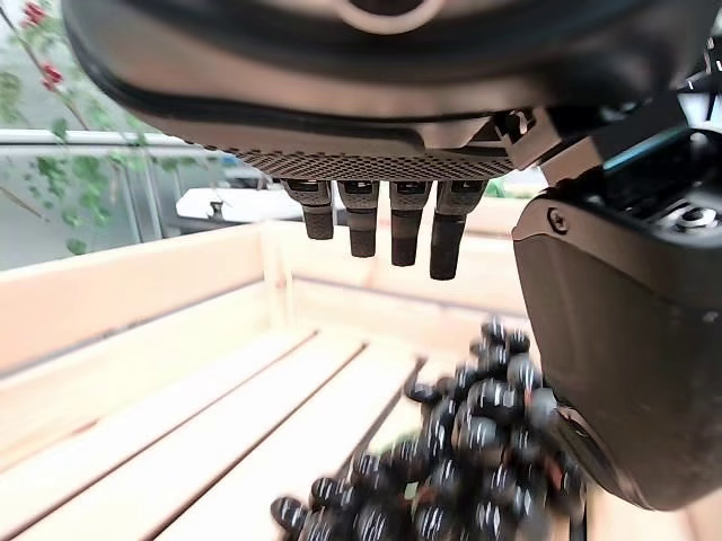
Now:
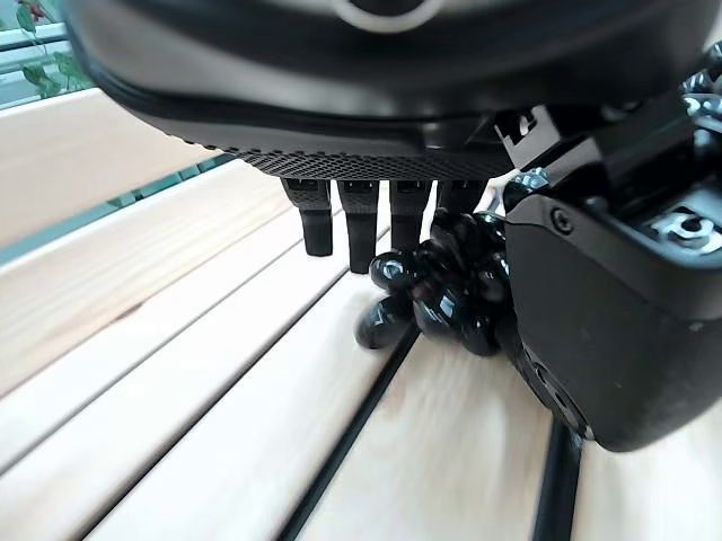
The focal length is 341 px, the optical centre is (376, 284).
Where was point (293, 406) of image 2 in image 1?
out of view
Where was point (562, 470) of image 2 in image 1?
out of view
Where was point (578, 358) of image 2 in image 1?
on the gripper
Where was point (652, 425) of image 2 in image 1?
on the gripper
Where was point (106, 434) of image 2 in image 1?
out of view
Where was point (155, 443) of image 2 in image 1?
out of view
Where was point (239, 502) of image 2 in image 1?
out of view
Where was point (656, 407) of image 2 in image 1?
on the gripper
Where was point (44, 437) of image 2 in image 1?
out of view
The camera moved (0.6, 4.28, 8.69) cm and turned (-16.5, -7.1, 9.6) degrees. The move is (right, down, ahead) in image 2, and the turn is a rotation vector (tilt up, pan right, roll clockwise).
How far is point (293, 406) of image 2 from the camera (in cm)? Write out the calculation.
Match in image 1: out of view, so can't triangulate
Depth by eye ≈ 13.9 cm
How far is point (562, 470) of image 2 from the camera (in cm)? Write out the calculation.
Match in image 1: out of view, so can't triangulate
Depth by eye ≈ 10.4 cm
